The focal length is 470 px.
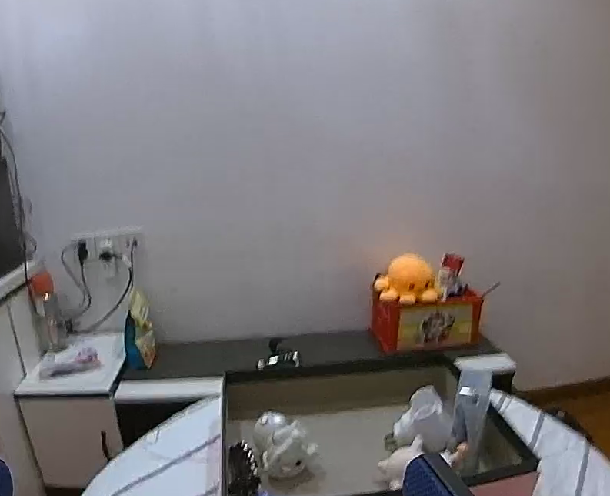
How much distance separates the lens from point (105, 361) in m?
1.26

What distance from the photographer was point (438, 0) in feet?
4.65

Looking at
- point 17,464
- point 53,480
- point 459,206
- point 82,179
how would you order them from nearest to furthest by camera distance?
1. point 17,464
2. point 53,480
3. point 82,179
4. point 459,206

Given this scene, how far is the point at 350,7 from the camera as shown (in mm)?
1385

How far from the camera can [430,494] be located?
0.09m

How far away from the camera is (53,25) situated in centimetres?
125.5

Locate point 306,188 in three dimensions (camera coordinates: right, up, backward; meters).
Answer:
(0.008, 0.186, -1.476)

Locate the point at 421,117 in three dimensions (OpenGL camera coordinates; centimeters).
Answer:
(38.9, 42.7, -148.4)

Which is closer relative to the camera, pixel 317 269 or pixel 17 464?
pixel 17 464

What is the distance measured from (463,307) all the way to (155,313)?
3.224 ft

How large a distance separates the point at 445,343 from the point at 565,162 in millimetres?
854

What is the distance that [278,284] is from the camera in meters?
1.52

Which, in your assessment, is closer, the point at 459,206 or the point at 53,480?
the point at 53,480

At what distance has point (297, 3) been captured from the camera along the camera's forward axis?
136.1cm

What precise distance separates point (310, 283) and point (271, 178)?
35.9cm

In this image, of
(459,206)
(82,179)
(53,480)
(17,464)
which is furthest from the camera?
(459,206)

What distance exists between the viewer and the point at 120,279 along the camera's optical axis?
143.2cm

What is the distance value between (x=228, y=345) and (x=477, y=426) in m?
1.16

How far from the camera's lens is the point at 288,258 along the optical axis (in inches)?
59.51

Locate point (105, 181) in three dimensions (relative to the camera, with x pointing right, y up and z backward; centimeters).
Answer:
(-61.2, 22.2, -138.1)

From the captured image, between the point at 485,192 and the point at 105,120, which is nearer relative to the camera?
the point at 105,120

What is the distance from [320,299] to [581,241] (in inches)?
42.74

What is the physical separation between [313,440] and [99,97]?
1261mm
